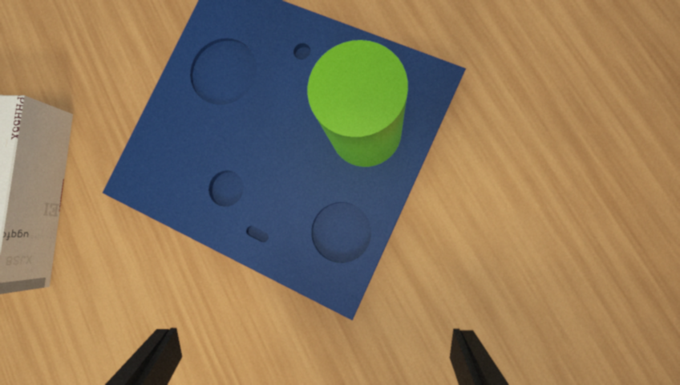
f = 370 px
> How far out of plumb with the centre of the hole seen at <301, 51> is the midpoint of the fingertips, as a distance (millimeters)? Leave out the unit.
148
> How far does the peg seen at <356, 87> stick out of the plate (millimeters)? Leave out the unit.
65
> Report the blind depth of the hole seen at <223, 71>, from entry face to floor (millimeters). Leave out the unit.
3
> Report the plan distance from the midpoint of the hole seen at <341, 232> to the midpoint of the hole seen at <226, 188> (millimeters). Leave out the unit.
74
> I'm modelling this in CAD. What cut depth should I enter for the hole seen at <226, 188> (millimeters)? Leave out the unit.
5
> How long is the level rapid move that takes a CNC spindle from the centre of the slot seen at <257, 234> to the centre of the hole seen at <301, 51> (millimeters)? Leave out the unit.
113
